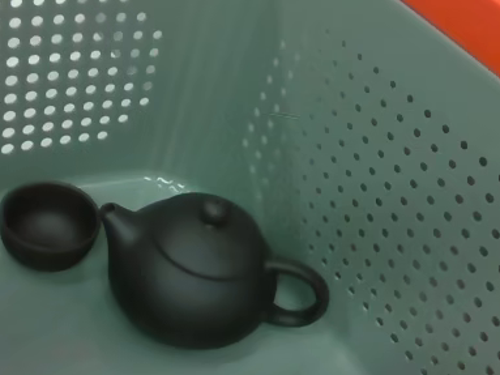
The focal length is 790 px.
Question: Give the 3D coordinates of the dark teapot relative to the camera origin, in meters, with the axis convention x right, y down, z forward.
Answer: (-0.014, 0.041, 0.360)

